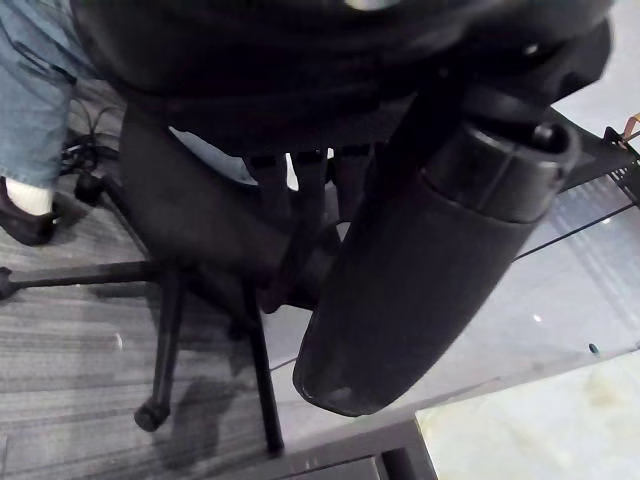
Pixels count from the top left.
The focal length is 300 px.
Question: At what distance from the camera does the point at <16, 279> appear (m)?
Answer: The point at <16, 279> sits about 0.598 m away.

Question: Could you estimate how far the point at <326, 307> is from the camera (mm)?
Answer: About 65 mm from the camera.

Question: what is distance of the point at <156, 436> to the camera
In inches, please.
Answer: Estimated at 26.9 in.

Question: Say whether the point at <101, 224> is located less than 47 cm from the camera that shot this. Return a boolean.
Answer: false

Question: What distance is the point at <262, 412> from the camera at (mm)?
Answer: Roughly 883 mm.

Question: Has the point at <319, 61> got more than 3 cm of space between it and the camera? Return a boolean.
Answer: true

